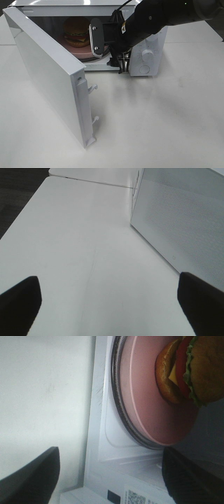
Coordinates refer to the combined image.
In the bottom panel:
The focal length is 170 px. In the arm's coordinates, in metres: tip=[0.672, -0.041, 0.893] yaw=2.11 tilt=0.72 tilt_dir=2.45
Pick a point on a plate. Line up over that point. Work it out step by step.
Plate: pixel (154, 409)
Going straight down, the gripper lands at: (39, 424)
Offset right in the image ≈ 0.157 m
Offset up in the image ≈ 0.015 m
Image right, in the arm's axes = (cos(yaw), sin(yaw)) = (cos(2.11), sin(2.11)) = (-0.513, 0.858)
Image up, in the arm's axes = (-sin(yaw), cos(yaw)) = (-0.858, -0.513)
Move = offset right * image right + offset up * image up = 0.157 * (-0.513, 0.858) + 0.015 * (-0.858, -0.513) = (-0.093, 0.127) m
Goal = tip + move = (0.672, -0.041) + (-0.093, 0.127) = (0.579, 0.086) m
Distance to move = sqrt((-0.093)^2 + 0.127^2) = 0.157 m
Lined up to begin with (within 0.02 m)? 0.157 >= 0.02, so no
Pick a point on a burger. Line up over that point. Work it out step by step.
Burger: pixel (185, 370)
Going straight down, the gripper lands at: (39, 424)
Offset right in the image ≈ 0.162 m
Offset up in the image ≈ 0.072 m
Image right, in the arm's axes = (cos(yaw), sin(yaw)) = (cos(2.11), sin(2.11)) = (-0.513, 0.858)
Image up, in the arm's axes = (-sin(yaw), cos(yaw)) = (-0.858, -0.513)
Move = offset right * image right + offset up * image up = 0.162 * (-0.513, 0.858) + 0.072 * (-0.858, -0.513) = (-0.145, 0.102) m
Goal = tip + move = (0.672, -0.041) + (-0.145, 0.102) = (0.527, 0.061) m
Distance to move = sqrt((-0.145)^2 + 0.102^2) = 0.177 m
Lined up to begin with (within 0.02 m)? 0.177 >= 0.02, so no
